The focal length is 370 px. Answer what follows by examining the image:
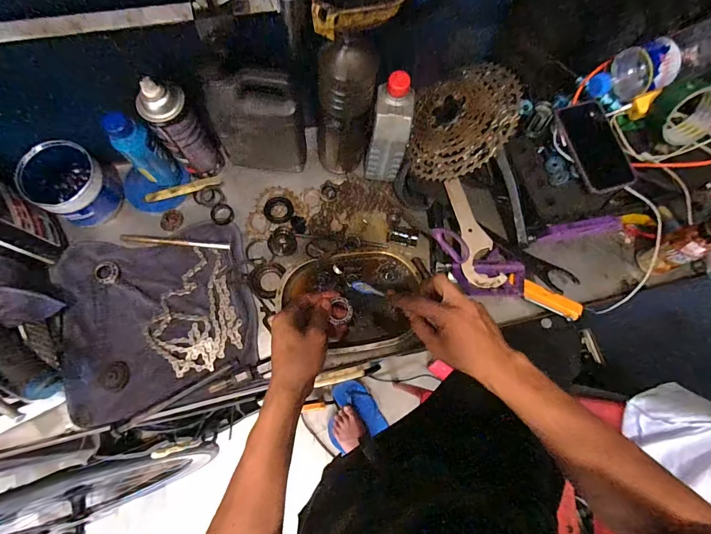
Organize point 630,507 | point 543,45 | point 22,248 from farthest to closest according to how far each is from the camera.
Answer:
1. point 543,45
2. point 22,248
3. point 630,507

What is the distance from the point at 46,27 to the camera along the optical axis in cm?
38.9

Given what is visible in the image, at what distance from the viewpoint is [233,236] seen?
23.63 inches

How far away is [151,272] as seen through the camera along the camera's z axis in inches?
22.72

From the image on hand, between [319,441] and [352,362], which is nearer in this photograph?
[352,362]

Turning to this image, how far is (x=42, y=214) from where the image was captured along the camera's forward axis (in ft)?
1.816

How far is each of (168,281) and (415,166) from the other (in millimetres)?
434

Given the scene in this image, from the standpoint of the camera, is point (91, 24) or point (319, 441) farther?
point (319, 441)

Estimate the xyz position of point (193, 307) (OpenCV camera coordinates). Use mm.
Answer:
(-247, 62, 562)

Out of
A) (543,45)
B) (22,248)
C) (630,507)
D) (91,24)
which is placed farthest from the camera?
(543,45)

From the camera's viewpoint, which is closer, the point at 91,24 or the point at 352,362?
the point at 91,24

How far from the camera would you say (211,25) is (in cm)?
42.5

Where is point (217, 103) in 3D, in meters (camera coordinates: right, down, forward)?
(-0.186, -0.220, 0.500)

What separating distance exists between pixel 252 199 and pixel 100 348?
316 millimetres

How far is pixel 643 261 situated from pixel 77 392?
2.897 feet

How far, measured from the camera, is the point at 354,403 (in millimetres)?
1290

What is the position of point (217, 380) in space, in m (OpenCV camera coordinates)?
(-0.193, 0.160, 0.518)

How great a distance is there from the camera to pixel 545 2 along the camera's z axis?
548 mm

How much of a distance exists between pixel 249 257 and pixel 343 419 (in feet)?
2.910

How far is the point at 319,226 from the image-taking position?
61.6cm

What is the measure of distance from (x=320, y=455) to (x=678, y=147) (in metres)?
1.244

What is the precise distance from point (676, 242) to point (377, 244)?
0.443 metres

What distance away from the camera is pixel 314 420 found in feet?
4.232
